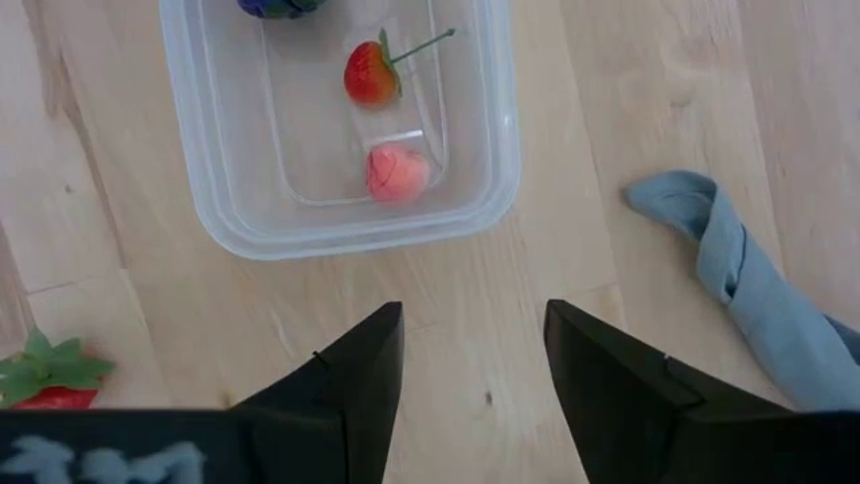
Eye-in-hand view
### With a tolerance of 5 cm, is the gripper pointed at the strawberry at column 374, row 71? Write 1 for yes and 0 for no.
0

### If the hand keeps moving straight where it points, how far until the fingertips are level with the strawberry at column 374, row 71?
10.7 cm

